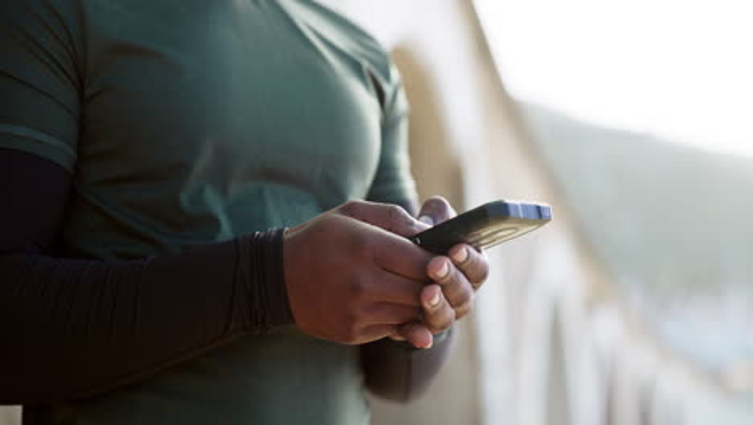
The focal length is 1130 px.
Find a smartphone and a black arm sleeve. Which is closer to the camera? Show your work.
Smartphone: at (485, 226), depth ≈ 95.5 cm
Black arm sleeve: at (403, 366), depth ≈ 118.6 cm
Depths: 95.5 < 118.6
Closer: smartphone
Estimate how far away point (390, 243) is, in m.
0.947
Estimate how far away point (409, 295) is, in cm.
95.3
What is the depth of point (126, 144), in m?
1.034
